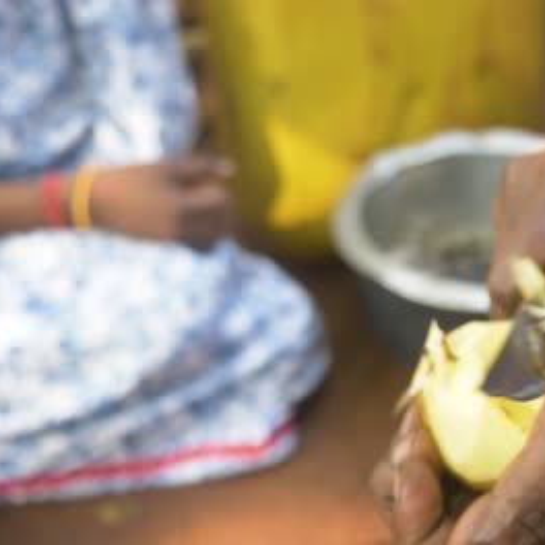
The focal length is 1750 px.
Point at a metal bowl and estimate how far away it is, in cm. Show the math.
Pixel: (426, 230)
Edges: (378, 333), (473, 133)
Apparent size = sqrt((473 - 378)^2 + (333 - 133)^2) = 221 px
Real size ≈ 20.9 cm
Distance from the camera = focal length * real size / apparent size = 1750 * 20.9 / 221 = 165.5 cm
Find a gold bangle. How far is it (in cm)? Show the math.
Pixel: (83, 199)
Edges: (79, 228), (85, 168)
Apparent size = sqrt((85 - 79)^2 + (228 - 168)^2) = 60 px
Real size ≈ 5.1 cm
Distance from the camera = focal length * real size / apparent size = 1750 * 5.1 / 60 = 148.8 cm
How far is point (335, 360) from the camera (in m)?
1.60
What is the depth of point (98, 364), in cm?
144.5
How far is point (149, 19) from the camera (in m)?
1.56
